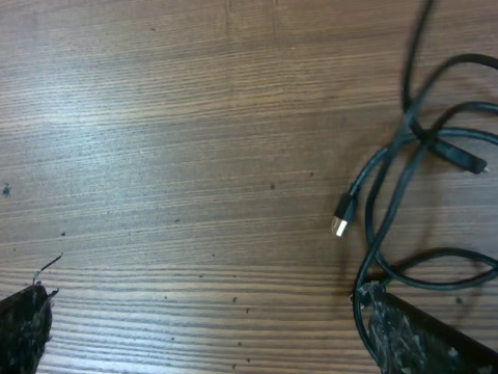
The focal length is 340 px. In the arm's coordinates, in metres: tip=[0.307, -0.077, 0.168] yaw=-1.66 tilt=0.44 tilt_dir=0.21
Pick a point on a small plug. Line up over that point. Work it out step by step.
Small plug: at (344, 212)
Spot straight below the gripper: (244, 222)
Error right in the picture: about 0.077 m
Error up in the picture: about 0.010 m
Picture right, in the arm's axes = (cos(yaw), sin(yaw)) = (cos(-1.66), sin(-1.66)) = (-0.089, -0.996)
Picture up, in the arm's axes = (-sin(yaw), cos(yaw)) = (0.996, -0.089)
Move = error right * picture right + error up * picture up = 0.077 * (-0.089, -0.996) + 0.010 * (0.996, -0.089) = (0.003, -0.078) m
New position = tip + move = (0.307, -0.077) + (0.003, -0.078) = (0.310, -0.155) m
Length of the move = sqrt(0.003^2 + (-0.078)^2) = 0.078 m
Lined up already (within 0.02 m)? 0.078 >= 0.02, so no
